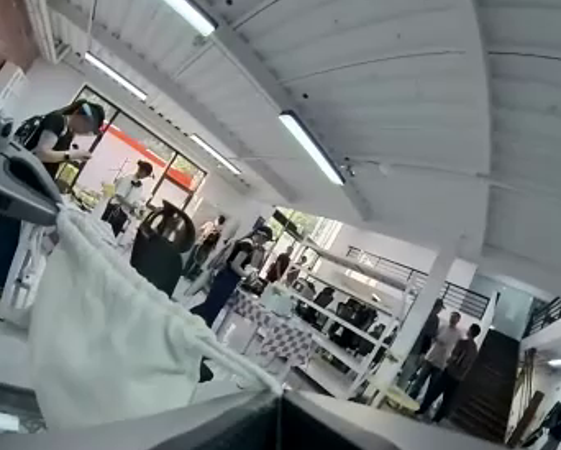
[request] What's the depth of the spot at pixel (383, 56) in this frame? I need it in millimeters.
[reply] Somewhere near 1659 millimeters.
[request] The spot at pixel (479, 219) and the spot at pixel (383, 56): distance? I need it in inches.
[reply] 75.5 inches
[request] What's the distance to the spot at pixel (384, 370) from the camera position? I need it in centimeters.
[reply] That's 268.9 centimeters.
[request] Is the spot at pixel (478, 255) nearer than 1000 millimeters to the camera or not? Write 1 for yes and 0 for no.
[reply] 0
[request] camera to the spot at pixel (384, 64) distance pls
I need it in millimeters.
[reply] The depth is 1719 millimeters.
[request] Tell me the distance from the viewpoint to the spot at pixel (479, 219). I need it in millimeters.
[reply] I'd say 2272 millimeters.
